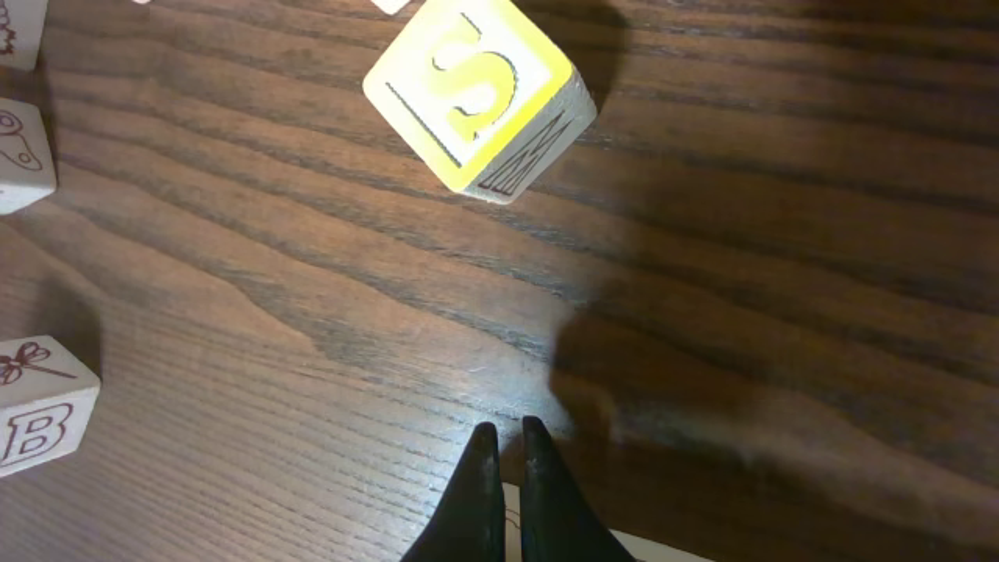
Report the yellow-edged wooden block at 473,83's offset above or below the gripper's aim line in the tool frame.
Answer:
Up by 2.6 inches.
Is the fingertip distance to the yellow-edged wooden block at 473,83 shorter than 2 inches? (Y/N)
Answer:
N.
